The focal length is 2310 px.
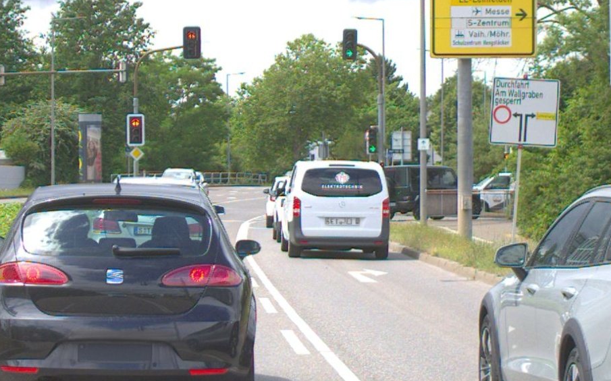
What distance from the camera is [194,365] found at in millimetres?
13306

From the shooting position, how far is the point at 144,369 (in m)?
13.3

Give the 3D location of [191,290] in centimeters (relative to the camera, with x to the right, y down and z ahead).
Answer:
(-66, 58, 1346)

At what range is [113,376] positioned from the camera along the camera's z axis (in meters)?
13.3

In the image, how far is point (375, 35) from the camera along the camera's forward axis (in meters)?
72.9

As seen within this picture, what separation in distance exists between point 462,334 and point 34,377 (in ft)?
30.5

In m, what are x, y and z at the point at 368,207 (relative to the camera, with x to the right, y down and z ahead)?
(1.17, 0.30, 42.77)

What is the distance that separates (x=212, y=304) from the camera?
13.5m

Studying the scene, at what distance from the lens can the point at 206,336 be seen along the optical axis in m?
13.4

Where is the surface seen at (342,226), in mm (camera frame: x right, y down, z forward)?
(683, 668, 42782)

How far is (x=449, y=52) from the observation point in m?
49.0

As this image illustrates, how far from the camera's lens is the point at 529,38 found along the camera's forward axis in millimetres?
49371

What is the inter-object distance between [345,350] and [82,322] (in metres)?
7.15

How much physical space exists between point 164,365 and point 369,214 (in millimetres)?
29463

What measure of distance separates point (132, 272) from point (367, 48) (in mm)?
59926

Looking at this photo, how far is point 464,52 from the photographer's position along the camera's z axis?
49439 millimetres
